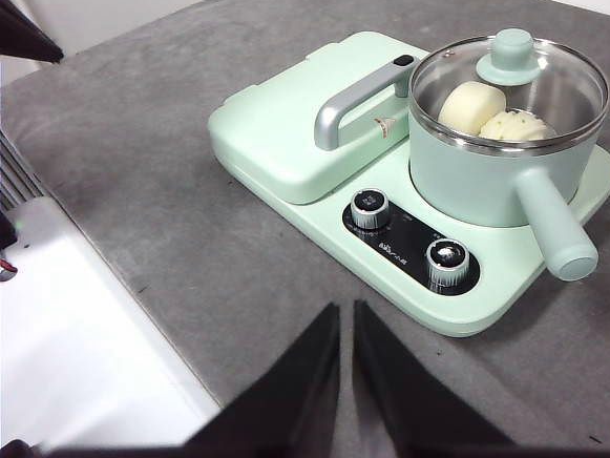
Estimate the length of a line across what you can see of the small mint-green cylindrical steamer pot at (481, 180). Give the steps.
Real size ~ 15.6 cm
Opposite edges: (499, 226), (513, 29)
Apparent size = sqrt((513 - 499)**2 + (226 - 29)**2) = 197 px
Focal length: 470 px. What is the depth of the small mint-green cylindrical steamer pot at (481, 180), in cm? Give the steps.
Depth = focal length * real size / apparent size = 470 * 15.6 / 197 = 37.2 cm
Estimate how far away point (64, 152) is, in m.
0.621
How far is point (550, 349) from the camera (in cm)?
38.1
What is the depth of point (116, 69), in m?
0.763
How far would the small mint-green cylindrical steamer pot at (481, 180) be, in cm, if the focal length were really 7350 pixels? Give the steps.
Depth = focal length * real size / apparent size = 7350 * 15.6 / 197 = 582.0 cm
